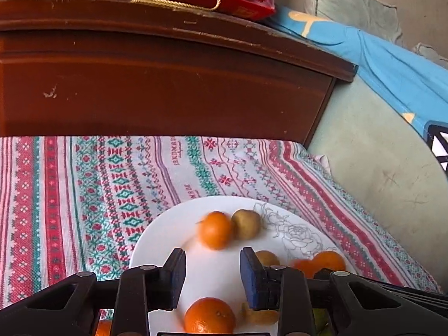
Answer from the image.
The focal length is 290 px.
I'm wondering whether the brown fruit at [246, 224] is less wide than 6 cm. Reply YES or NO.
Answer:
YES
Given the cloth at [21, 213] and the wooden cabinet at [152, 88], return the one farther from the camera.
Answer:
It would be the wooden cabinet.
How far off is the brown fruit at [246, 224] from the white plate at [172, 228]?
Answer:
Just about 6.3 cm.
